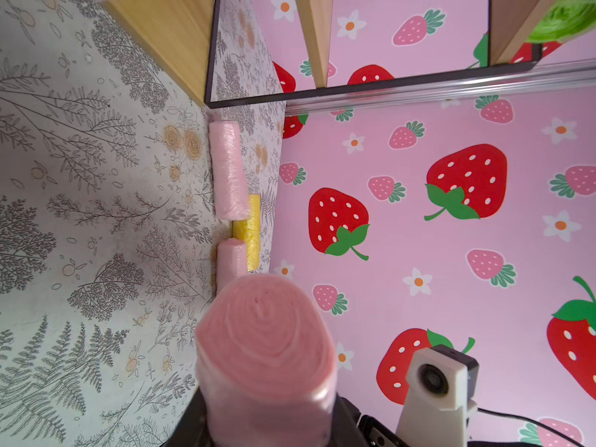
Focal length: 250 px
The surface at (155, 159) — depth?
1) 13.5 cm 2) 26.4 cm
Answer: 2)
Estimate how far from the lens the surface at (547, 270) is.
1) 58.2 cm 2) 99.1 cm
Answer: 1)
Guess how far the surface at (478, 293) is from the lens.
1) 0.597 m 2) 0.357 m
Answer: 1)
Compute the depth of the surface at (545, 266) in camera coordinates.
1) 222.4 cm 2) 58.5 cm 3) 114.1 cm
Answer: 2)
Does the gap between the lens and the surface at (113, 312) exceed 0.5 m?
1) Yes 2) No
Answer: 2)
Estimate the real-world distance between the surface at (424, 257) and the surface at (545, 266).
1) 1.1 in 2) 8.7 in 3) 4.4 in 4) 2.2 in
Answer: 2)
